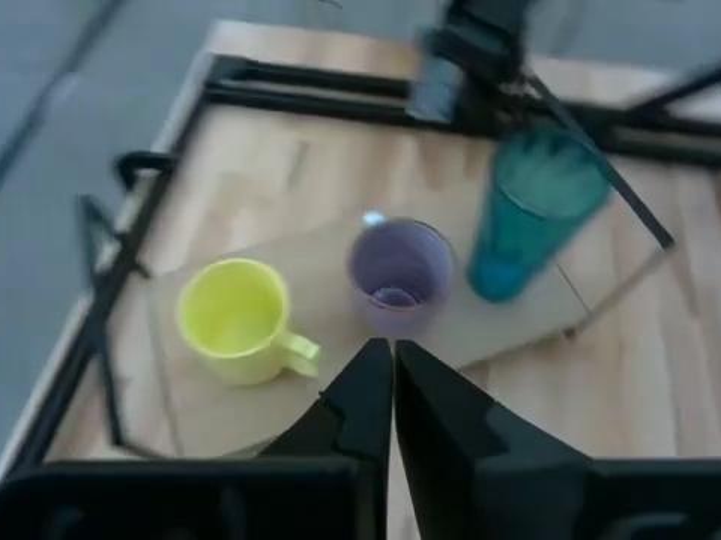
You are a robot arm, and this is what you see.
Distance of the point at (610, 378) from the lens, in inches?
19.6 in.

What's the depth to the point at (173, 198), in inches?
23.2 in.

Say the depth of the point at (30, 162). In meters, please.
1.776 m.

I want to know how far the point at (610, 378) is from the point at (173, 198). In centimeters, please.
53.1 cm.

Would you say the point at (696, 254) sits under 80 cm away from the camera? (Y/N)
Y.

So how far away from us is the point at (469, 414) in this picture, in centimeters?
6.9 cm.

